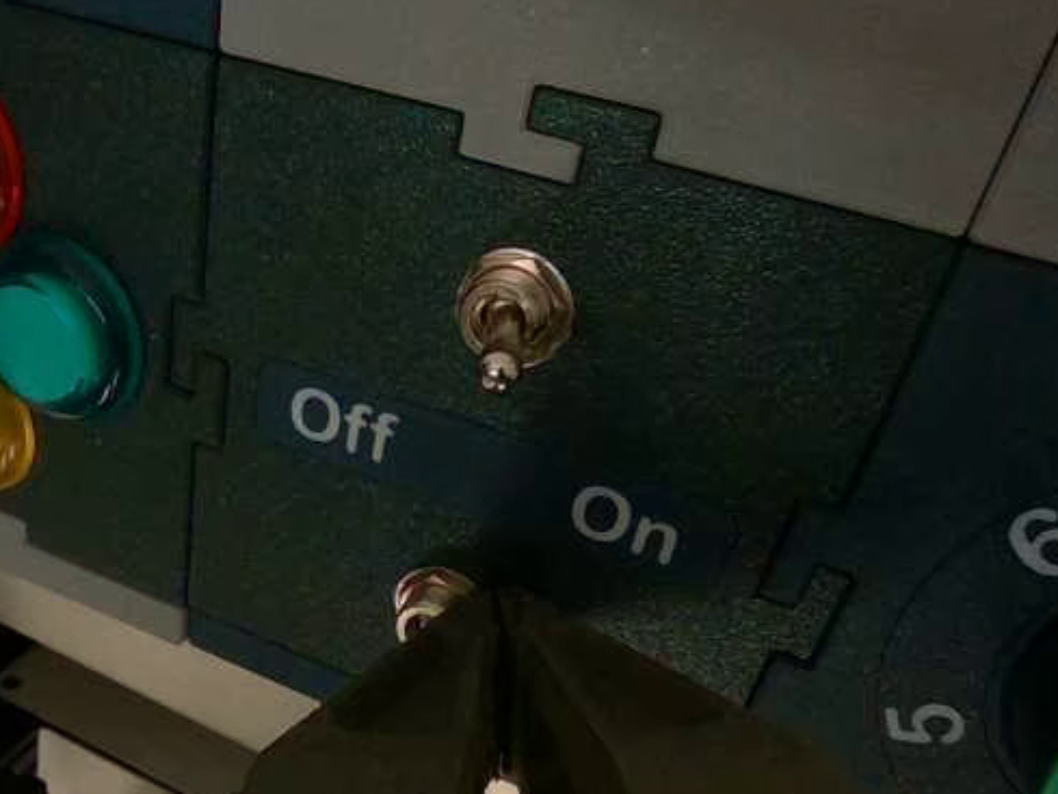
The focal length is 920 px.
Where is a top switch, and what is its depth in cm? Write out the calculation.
Location: (509, 325)
Edges: (485, 254), (540, 364)
Apparent size = sqrt((540 - 485)^2 + (364 - 254)^2) = 123 px
True size ≈ 1.7 cm
Distance from the camera = focal length * true size / apparent size = 920 * 1.7 / 123 = 12.7 cm
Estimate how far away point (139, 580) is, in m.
0.177
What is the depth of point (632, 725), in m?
0.089
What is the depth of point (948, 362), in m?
0.112
